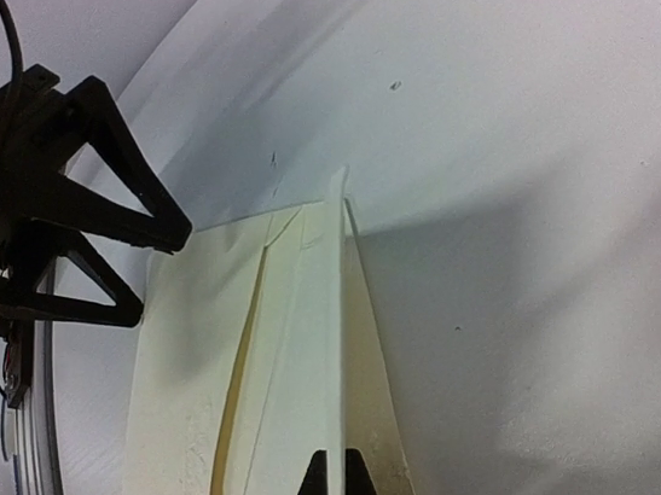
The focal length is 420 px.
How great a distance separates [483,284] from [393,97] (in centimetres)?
8.1

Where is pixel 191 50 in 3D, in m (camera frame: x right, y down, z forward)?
(-0.118, -0.167, 0.312)

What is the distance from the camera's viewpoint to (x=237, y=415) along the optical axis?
14.0 cm

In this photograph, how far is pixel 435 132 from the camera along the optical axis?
13.1 centimetres

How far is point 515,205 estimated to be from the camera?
10.6 centimetres

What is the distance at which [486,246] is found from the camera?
10.7cm

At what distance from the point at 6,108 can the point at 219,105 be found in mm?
133

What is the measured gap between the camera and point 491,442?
0.291ft

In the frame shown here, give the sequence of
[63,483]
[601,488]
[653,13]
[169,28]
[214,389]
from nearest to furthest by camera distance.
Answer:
[601,488] → [653,13] → [214,389] → [63,483] → [169,28]

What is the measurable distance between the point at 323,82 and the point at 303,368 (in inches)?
4.85

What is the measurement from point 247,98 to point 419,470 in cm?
19.7

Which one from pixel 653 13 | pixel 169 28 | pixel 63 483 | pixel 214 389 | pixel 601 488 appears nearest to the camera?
pixel 601 488

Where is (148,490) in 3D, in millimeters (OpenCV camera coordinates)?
(-87, 114, 160)

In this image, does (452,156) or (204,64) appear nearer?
(452,156)

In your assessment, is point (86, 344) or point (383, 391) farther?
point (86, 344)

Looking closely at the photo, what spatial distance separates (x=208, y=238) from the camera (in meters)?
0.189

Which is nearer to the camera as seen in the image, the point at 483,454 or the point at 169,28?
the point at 483,454

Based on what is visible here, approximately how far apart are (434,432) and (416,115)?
102mm

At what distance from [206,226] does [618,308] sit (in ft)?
0.566

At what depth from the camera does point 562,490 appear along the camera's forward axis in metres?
0.074

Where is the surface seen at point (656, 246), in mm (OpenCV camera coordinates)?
(78, -1, 79)

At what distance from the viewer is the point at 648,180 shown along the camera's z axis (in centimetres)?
8.4

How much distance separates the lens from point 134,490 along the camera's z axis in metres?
0.167
